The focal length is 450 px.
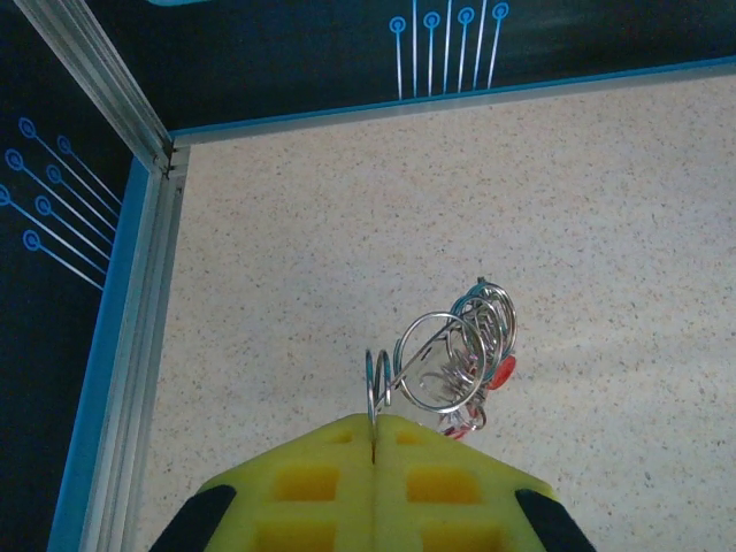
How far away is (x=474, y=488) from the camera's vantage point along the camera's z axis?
0.066 meters

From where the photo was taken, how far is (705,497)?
0.321 metres

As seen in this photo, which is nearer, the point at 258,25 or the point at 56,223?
the point at 56,223

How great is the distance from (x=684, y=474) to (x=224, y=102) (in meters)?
0.587

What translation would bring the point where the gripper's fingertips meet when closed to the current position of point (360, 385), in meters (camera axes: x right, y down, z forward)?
(-0.008, 0.060, 0.290)

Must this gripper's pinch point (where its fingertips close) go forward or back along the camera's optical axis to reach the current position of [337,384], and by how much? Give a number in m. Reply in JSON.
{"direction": "forward", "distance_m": 0.292}

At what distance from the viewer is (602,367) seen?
37.2 cm

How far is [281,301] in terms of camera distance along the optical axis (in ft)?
1.404

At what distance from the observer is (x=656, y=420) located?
13.71 inches

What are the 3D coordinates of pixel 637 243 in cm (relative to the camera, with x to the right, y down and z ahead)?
(25.7, -3.1, 42.3)

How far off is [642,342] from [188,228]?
452mm

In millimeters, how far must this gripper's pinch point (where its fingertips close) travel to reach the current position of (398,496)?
32

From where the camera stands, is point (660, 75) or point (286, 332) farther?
point (660, 75)

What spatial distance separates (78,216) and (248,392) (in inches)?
9.82

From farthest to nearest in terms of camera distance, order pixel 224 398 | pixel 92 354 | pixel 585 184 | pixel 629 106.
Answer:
pixel 629 106 → pixel 585 184 → pixel 92 354 → pixel 224 398

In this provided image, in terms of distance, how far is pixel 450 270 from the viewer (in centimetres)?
42.7

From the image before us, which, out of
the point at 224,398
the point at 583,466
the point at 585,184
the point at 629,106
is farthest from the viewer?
the point at 629,106

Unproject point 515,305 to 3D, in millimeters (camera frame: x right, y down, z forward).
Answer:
(134, 27, 405)

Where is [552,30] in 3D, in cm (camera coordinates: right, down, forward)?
(20.7, -27.4, 49.6)

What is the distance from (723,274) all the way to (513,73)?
12.50 inches

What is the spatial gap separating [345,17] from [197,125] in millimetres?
235

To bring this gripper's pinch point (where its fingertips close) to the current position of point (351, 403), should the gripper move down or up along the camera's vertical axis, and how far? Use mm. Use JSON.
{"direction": "down", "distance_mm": 73}

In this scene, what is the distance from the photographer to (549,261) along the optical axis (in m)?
0.422

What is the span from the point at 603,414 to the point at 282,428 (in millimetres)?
260

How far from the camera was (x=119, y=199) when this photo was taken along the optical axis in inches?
20.16

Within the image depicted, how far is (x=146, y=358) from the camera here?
41.8 centimetres

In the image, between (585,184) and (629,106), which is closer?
(585,184)
